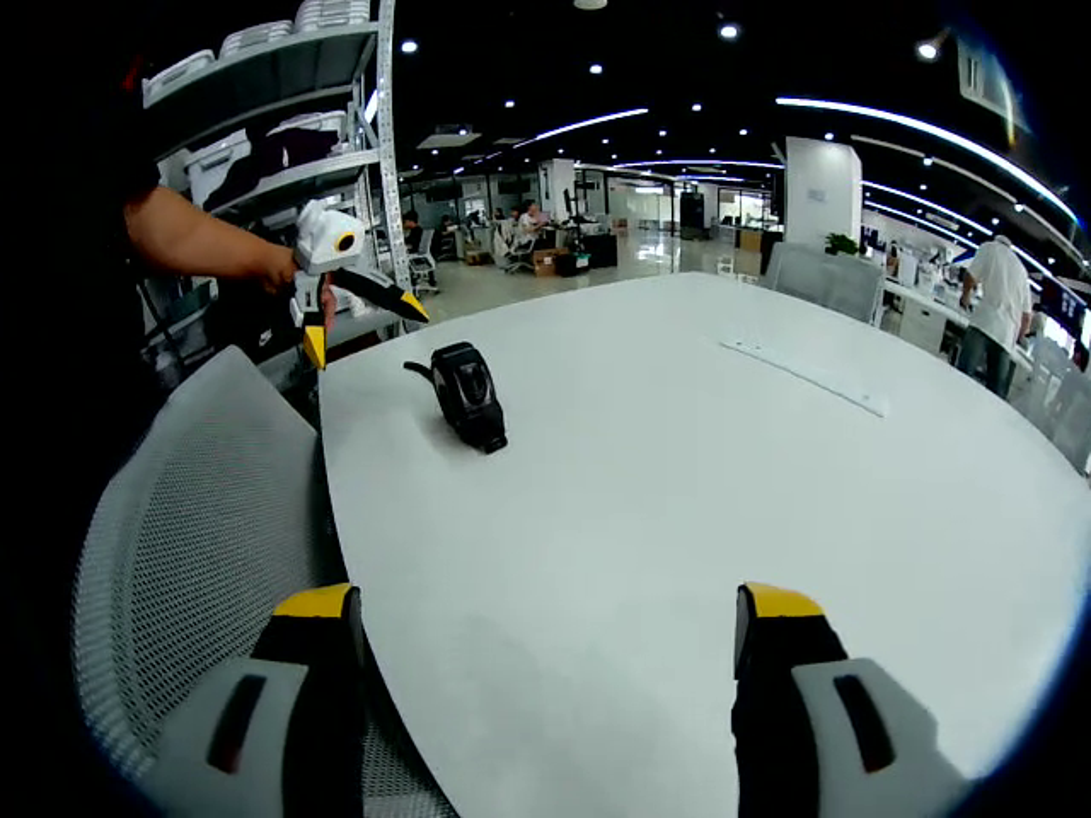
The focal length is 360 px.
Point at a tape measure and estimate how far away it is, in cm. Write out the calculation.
Position in the image: (466, 396)
Edge pixels: (435, 350), (507, 444)
Size in the image = √((507 − 435)² + (444 − 350)²) = 118 px
Physical size ≈ 11.5 cm
Depth = focal length × physical size / size in the image = 360 × 11.5 / 118 = 35.1 cm
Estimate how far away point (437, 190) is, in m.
5.01
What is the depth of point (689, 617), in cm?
18.3
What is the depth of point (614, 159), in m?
4.97
